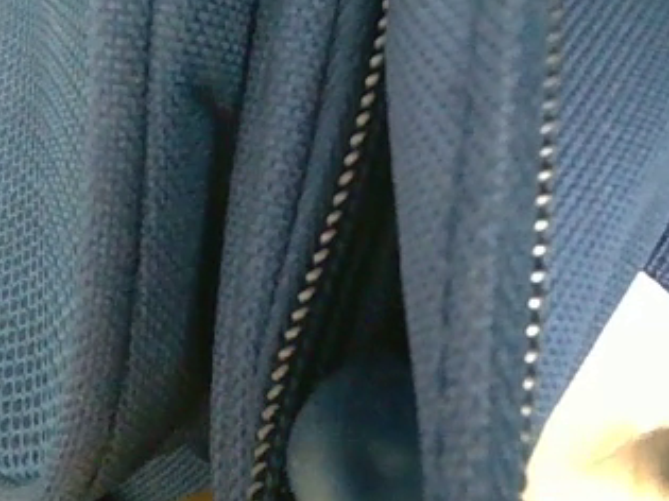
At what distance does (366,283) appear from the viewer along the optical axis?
68 mm

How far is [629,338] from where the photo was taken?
251 millimetres

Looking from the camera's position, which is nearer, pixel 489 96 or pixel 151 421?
pixel 489 96

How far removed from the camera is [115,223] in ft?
0.233

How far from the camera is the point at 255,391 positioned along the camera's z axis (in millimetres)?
69

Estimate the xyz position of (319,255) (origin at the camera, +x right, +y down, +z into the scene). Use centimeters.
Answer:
(-0.1, 0.0, 6.6)

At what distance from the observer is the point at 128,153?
69mm

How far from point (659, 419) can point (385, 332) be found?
0.647ft

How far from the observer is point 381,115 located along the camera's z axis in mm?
64

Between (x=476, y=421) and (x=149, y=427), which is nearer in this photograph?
(x=476, y=421)

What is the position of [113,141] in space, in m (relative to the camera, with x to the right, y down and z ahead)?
(-0.018, -0.009, 0.069)

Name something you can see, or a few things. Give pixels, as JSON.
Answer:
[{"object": "backpack", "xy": [37, 134]}]

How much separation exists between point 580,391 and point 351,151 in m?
0.199

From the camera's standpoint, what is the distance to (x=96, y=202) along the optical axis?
7.1 centimetres

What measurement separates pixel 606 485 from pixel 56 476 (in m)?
0.190

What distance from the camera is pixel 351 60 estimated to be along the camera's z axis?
0.063 metres

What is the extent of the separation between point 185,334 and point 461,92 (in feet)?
0.119
